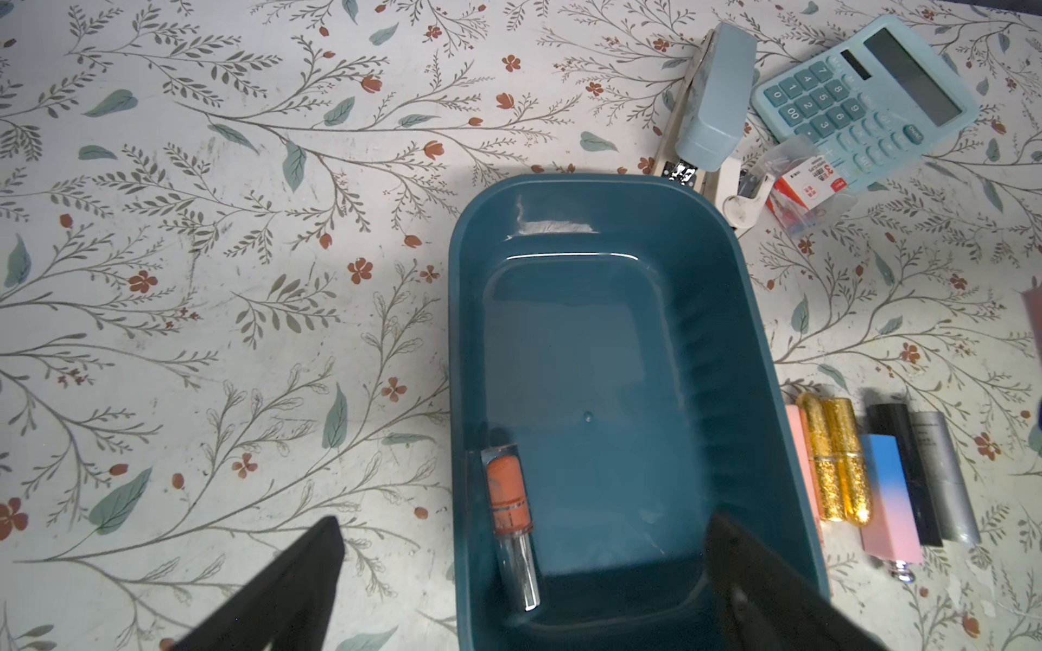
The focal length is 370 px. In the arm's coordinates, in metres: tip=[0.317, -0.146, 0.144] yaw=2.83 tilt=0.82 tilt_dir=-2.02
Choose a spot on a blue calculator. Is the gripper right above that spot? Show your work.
Blue calculator: pixel (863, 96)
Where the gripper would land: (492, 496)
Gap right in the picture ~ 0.317 m
Gap up in the picture ~ 0.300 m
Picture right, in the arm's axes = (cos(yaw), sin(yaw)) = (cos(2.83), sin(2.83)) = (-0.952, 0.307)
Picture up, in the arm's axes = (-sin(yaw), cos(yaw)) = (-0.307, -0.952)
Move = gap right * picture right + gap up * picture up = 0.317 * (-0.952, 0.307) + 0.300 * (-0.307, -0.952) = (-0.394, -0.188) m
Goal = tip + move = (0.317, -0.146) + (-0.394, -0.188) = (-0.077, -0.334) m
Length of the move = sqrt((-0.394)**2 + (-0.188)**2) = 0.437 m
Lined up (within 0.02 m)? 0.437 >= 0.02, so no
